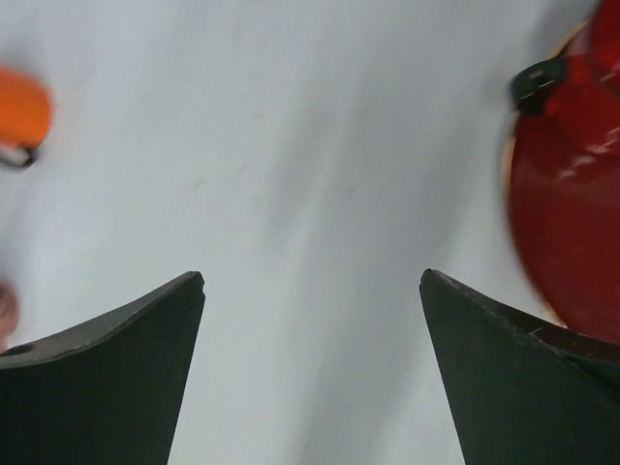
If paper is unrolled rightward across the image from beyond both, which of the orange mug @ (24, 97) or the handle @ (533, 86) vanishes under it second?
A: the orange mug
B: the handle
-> B
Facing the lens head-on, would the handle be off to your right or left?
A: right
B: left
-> B
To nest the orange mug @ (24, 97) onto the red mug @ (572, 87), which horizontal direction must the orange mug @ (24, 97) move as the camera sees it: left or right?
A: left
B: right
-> B
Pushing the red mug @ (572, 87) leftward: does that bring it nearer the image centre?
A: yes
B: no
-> A
